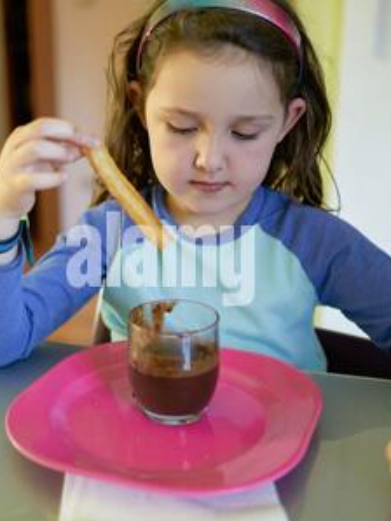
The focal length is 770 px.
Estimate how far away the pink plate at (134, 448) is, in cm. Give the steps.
Edges: (8, 406), (316, 428)
Real span ≈ 30.3 cm
Apparent span = √((316 − 8)² + (428 − 406)²) = 309 px
Depth = focal length × real span ÷ apparent span = 770 × 30.3 ÷ 309 = 75.5 cm
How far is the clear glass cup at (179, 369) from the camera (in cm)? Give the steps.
Edges: (174, 299), (174, 424)
Real span ≈ 12.1 cm
Apparent span = 424 − 299 = 125 px
Depth = focal length × real span ÷ apparent span = 770 × 12.1 ÷ 125 = 74.5 cm
